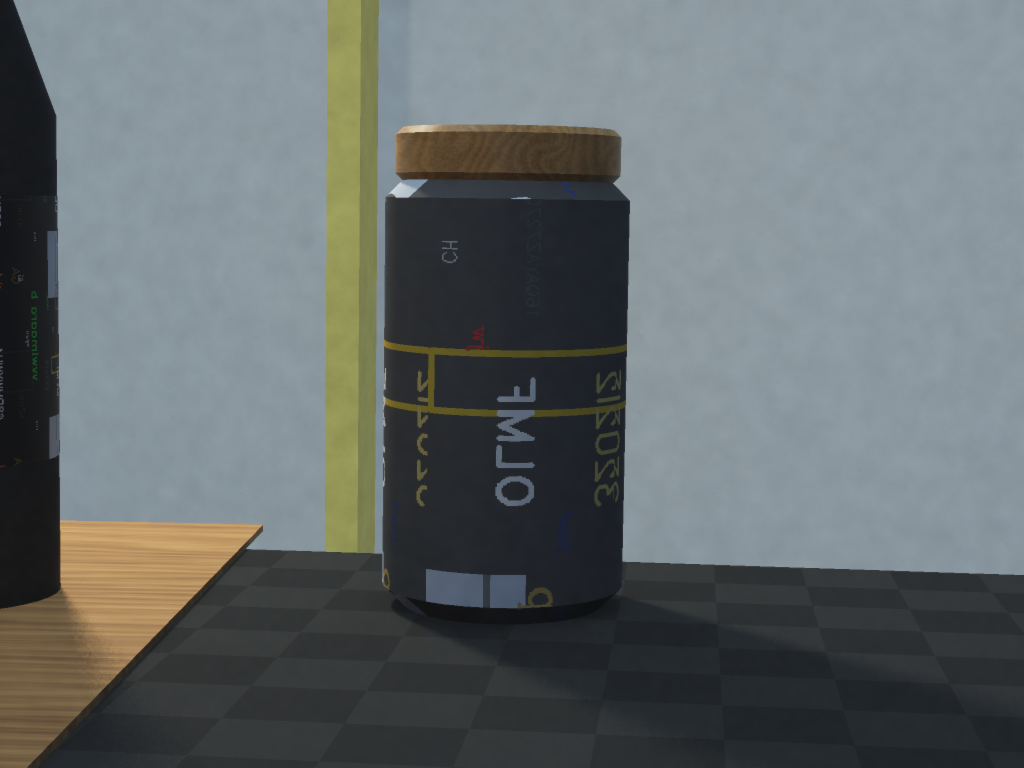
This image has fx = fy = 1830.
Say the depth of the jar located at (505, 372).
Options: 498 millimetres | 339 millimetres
498 millimetres
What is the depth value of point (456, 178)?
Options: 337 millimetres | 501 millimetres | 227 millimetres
501 millimetres
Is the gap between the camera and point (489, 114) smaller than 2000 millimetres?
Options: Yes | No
No
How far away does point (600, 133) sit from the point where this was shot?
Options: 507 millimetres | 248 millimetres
507 millimetres
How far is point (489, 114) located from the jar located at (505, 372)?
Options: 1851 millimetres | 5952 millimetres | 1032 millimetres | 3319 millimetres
3319 millimetres
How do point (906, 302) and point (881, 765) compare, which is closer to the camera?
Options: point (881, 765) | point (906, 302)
point (881, 765)
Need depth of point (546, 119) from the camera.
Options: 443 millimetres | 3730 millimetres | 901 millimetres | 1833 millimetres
3730 millimetres
